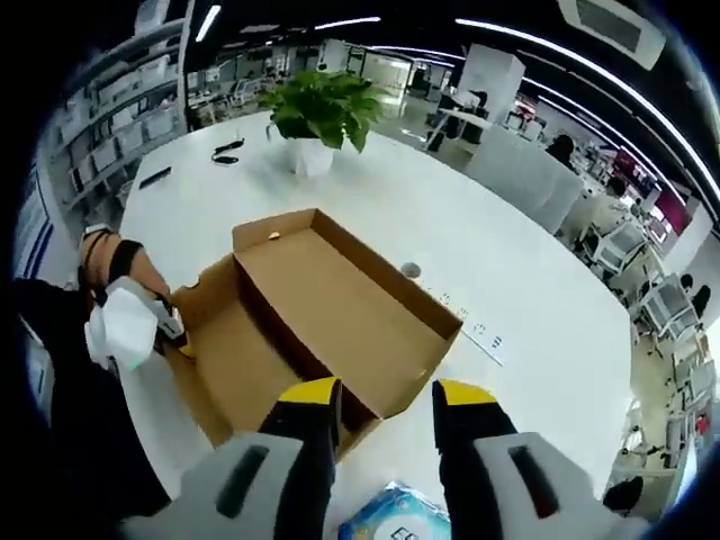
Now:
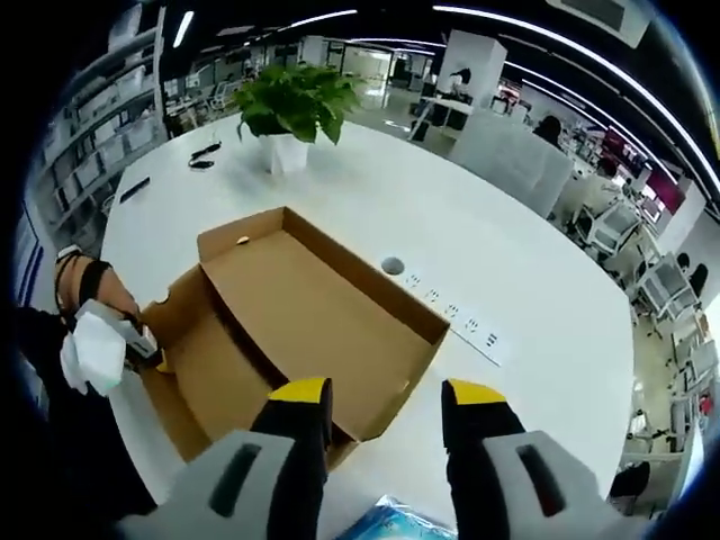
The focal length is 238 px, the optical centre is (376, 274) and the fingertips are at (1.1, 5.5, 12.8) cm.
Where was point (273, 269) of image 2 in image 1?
[304, 264]
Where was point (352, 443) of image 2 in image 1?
[374, 421]
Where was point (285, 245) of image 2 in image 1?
[313, 243]
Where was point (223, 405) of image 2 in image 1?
[246, 390]
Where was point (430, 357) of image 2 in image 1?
[444, 350]
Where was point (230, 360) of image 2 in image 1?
[255, 348]
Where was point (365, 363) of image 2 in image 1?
[387, 352]
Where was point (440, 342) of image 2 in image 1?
[453, 338]
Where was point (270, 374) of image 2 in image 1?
[295, 362]
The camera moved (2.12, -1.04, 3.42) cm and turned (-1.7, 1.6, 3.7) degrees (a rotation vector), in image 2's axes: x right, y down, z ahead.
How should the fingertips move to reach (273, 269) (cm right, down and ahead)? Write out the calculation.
Match in image 1: (304, 264)
Lens distortion: too large to triangulate
Estimated depth ~ 28.4 cm
Right of the camera ~ -13.1 cm
Down from the camera ~ -0.7 cm
Offset = (right, down, depth) - fingertips = (-13.1, -0.7, 28.4) - (1.1, 5.5, 12.8) = (-14.2, -6.2, 15.6) cm
Between the fingers? no
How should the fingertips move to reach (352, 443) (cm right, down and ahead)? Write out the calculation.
Match in image 1: (374, 421)
Lens distortion: too large to triangulate
Estimated depth ~ 16.5 cm
Right of the camera ~ -2.0 cm
Down from the camera ~ 14.5 cm
Offset = (right, down, depth) - fingertips = (-2.0, 14.5, 16.5) - (1.1, 5.5, 12.8) = (-3.1, 9.0, 3.7) cm
Between the fingers? no
